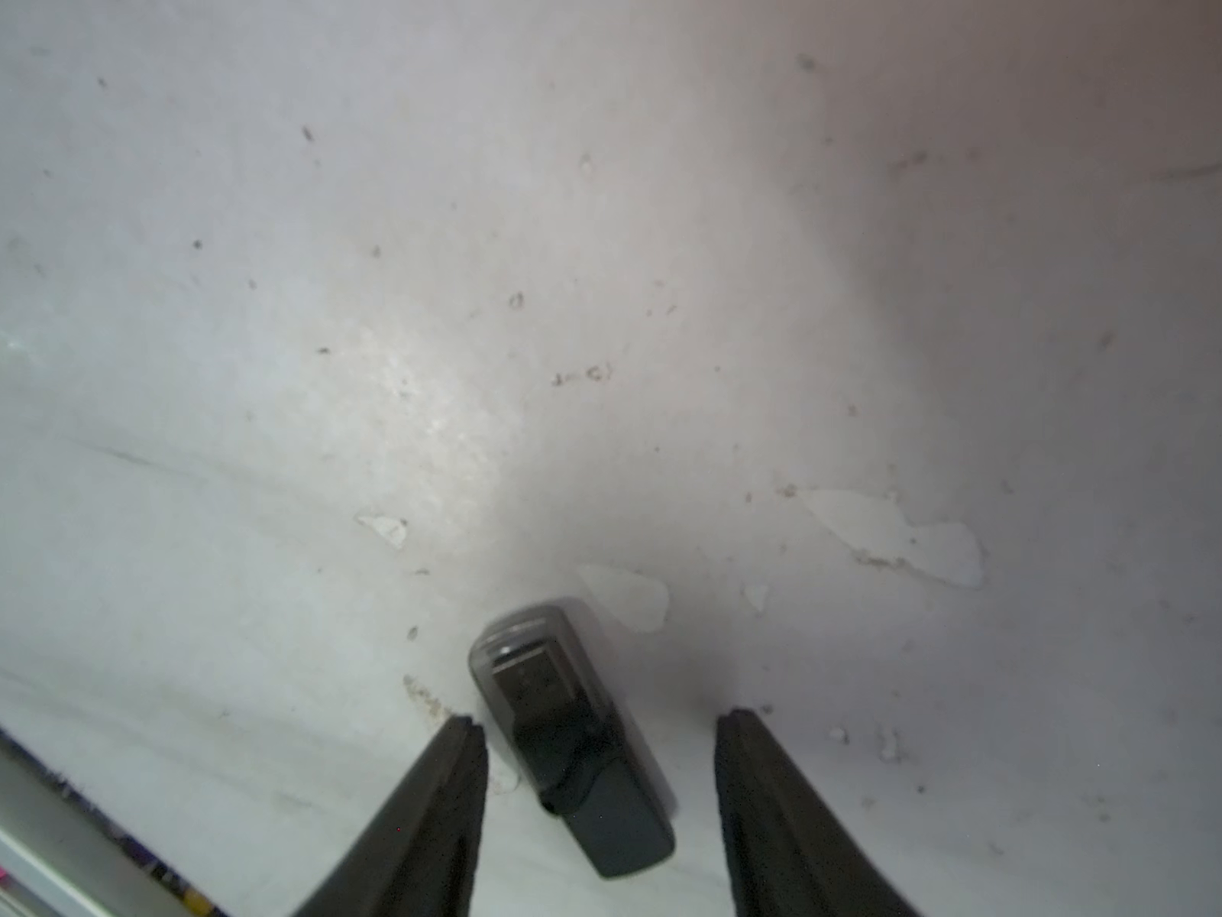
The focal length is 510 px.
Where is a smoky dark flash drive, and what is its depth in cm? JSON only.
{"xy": [556, 714], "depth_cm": 9.2}
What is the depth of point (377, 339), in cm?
8.5
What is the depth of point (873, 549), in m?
0.09
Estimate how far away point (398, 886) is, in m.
0.06
